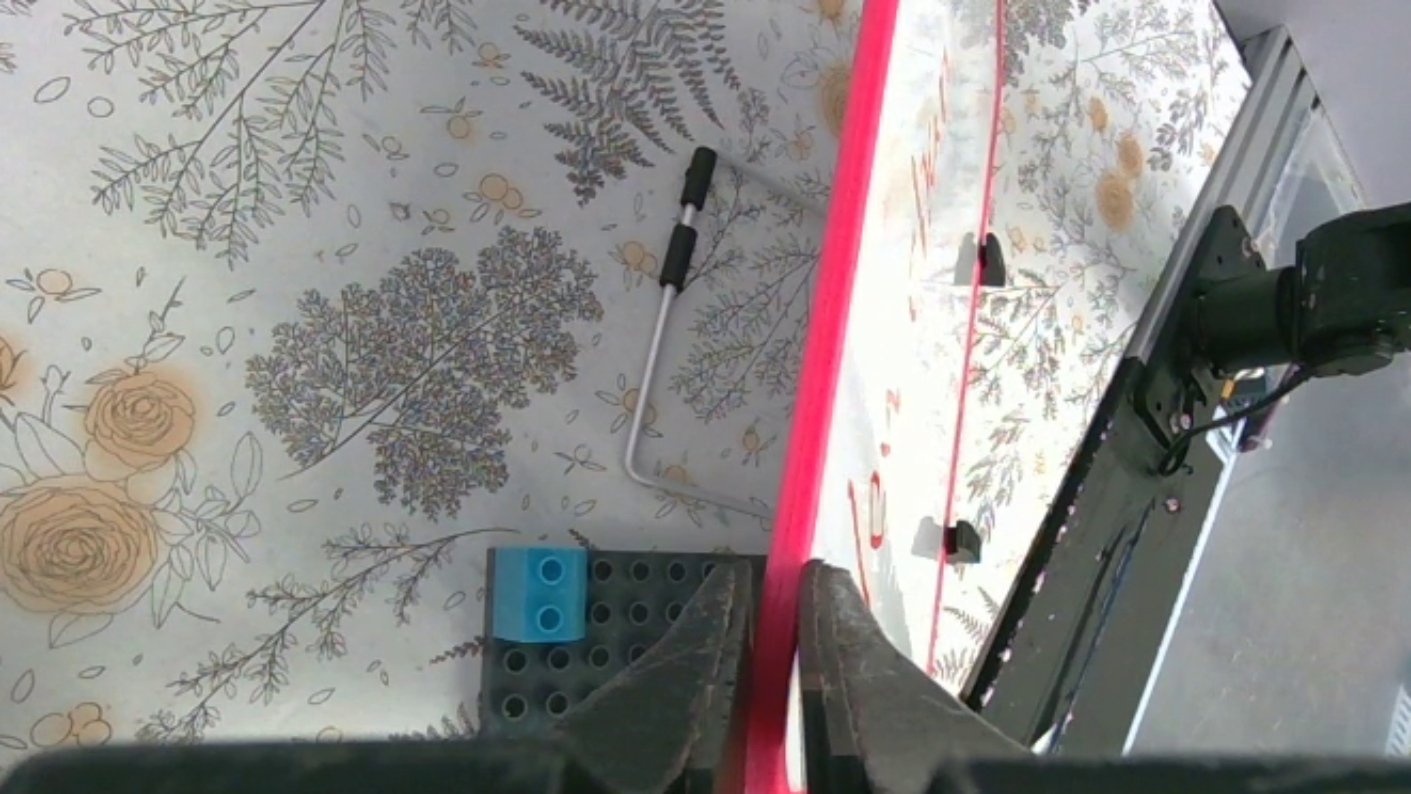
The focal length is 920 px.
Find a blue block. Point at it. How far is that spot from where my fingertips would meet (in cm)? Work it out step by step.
Where the fingertips would meet: at (784, 588), depth ≈ 14.9 cm
Blue block: at (538, 575), depth ≈ 31.4 cm
Forward = object depth − fingertip depth = 31.4 − 14.9 = 16.5 cm
Right of the fingertips ≈ -8.7 cm
Down from the fingertips ≈ 1.6 cm
Total distance = √(forward² + right² + down²) = √(16.5² + (-8.7)² + 1.6²) = 18.7 cm
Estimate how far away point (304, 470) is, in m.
0.298
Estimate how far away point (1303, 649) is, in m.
0.705
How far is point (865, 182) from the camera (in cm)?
16.2
